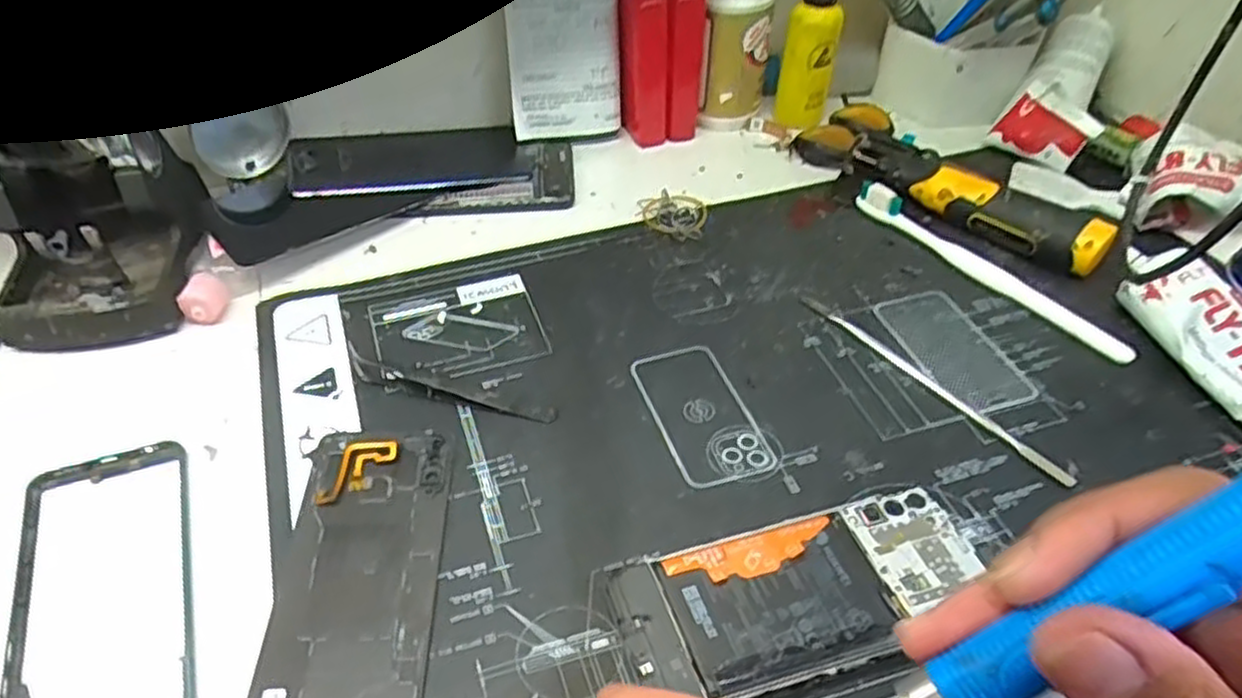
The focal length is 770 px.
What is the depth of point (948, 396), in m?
0.396
